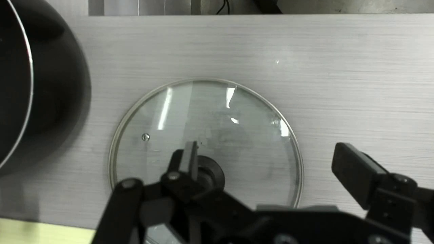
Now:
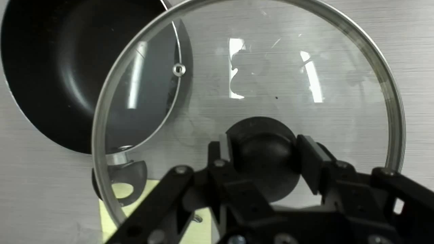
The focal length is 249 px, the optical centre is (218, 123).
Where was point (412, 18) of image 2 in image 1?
[336, 47]
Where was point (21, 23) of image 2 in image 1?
out of view
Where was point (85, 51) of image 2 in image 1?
out of view
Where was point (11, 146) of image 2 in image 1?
out of view
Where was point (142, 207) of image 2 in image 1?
on the gripper
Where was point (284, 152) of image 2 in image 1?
moved
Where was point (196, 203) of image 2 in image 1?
on the gripper
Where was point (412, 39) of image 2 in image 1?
[337, 71]
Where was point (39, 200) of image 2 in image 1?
out of view
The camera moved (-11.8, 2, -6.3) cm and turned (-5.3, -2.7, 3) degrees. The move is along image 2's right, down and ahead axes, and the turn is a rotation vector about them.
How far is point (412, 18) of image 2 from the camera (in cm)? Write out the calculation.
In image 1: (336, 47)
Lens distortion: small
Without the rotation = (336, 47) rotated by (5.3, 2.7, -3) degrees = (350, 12)
Disparity in x = 350 - 412 = -62 px
Pixels from centre = 350 - 218 = 132 px
Depth = (focal length * move right - pixels from centre * move ahead) / disparity = (249 * (-11.8) - 132 * (-6.3)) / (-62) = (-2938.2 - (-831.6)) / (-62) = -2106.6 / (-62) = 34.0 cm
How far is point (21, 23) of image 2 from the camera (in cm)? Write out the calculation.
In image 1: out of view, so can't triangulate
Depth by eye ≈ 34.0 cm
